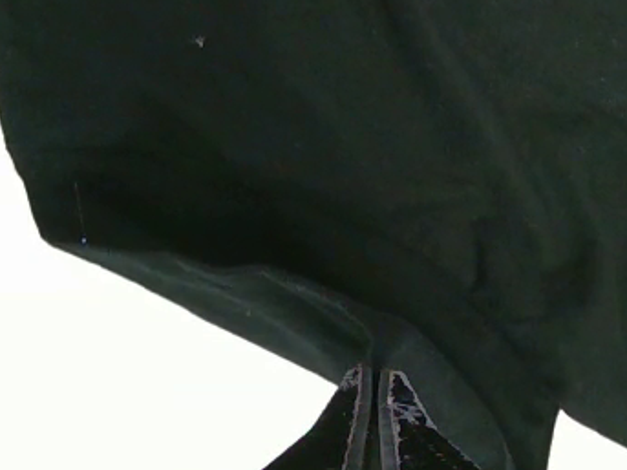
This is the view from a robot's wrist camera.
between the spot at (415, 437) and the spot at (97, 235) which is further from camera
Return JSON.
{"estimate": "spot at (97, 235)"}

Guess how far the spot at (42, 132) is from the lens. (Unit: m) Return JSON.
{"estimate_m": 0.248}

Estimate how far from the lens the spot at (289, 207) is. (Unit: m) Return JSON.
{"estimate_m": 0.260}

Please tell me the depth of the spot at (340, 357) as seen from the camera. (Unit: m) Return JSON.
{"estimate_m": 0.267}

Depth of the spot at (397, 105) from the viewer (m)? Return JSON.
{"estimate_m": 0.254}

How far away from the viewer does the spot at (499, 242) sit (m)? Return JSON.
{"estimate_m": 0.267}

